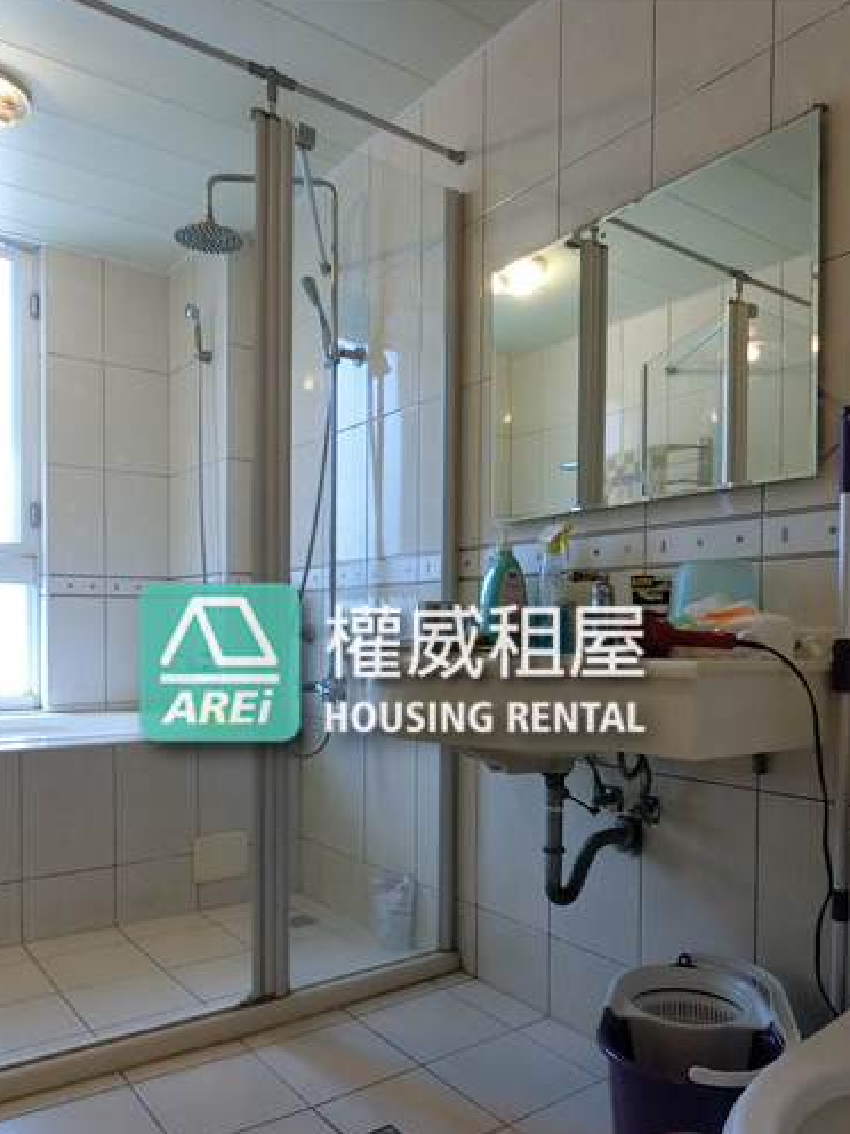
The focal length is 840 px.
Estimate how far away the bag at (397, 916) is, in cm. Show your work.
Opposite edges: (396, 872), (390, 951)
Physical size ≈ 22.0 cm
Size in the image = √((396 - 390)² + (951 - 872)²) = 79 px
Distance from the camera = focal length × physical size / size in the image = 840 × 22.0 / 79 = 233.9 cm
